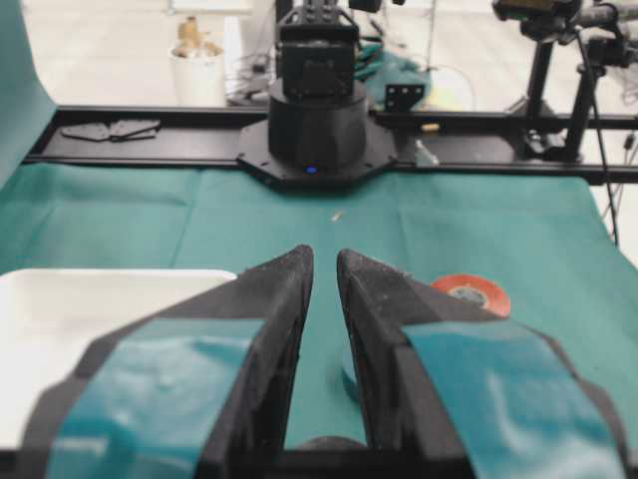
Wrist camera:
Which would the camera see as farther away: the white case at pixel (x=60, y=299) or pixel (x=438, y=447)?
I'd go with the white case at pixel (x=60, y=299).
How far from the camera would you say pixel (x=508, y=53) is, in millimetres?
Looks like 3239 millimetres.
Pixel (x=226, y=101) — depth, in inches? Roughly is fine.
The camera is 80 inches from pixel (x=226, y=101).
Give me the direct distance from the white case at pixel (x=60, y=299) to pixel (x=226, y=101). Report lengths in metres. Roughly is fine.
About 1.56 metres, straight-line.
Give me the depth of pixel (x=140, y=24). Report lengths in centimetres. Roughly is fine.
Maybe 358 centimetres.
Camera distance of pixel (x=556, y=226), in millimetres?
Close to 716 millimetres.
